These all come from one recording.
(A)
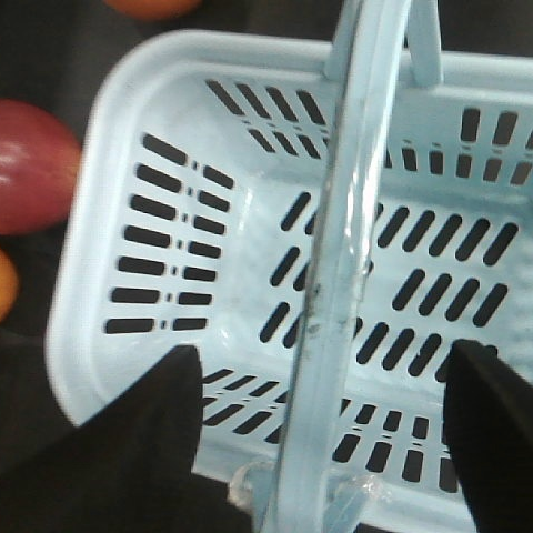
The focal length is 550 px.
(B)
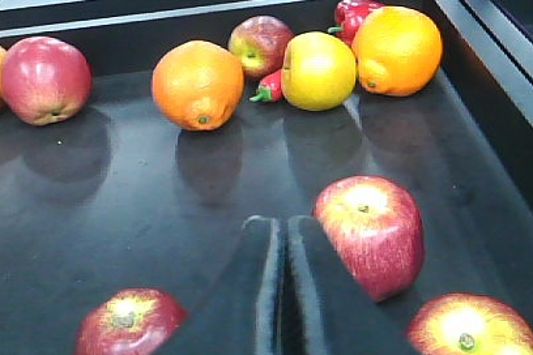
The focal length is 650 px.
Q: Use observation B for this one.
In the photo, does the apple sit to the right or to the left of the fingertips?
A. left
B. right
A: B
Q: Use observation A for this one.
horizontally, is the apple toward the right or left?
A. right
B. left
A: B
